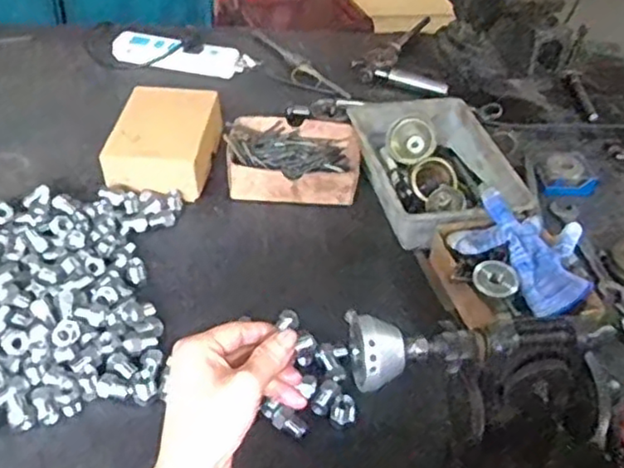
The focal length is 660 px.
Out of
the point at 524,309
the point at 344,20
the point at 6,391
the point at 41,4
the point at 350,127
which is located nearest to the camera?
the point at 6,391

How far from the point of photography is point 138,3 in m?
2.268

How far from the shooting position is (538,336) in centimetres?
49.8

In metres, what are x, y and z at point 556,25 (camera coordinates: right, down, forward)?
(0.391, -0.334, 1.051)

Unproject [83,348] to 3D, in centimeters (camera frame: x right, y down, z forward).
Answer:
(-22.1, 11.0, 63.6)

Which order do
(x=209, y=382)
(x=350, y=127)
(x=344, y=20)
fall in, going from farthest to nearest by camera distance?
1. (x=344, y=20)
2. (x=350, y=127)
3. (x=209, y=382)

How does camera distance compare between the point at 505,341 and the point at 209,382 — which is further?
the point at 505,341

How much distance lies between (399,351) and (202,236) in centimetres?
40.1

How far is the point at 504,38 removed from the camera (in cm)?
113.8

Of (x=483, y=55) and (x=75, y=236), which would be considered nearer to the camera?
(x=75, y=236)

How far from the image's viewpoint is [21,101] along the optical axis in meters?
0.956

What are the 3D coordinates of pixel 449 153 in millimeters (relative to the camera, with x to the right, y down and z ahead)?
(200, -117, 958)

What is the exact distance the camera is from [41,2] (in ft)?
7.335

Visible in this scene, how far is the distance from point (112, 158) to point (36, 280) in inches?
7.97

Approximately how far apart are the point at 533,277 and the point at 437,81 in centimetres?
51.3

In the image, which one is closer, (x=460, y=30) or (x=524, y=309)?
(x=524, y=309)

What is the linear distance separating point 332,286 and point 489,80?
1.865ft

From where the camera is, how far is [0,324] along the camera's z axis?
638 millimetres

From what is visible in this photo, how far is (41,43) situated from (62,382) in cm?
67.0

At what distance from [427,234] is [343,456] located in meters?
0.290

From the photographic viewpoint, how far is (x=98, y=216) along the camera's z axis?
30.60 inches

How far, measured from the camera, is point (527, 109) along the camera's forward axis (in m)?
1.088

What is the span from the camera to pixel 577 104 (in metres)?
1.107
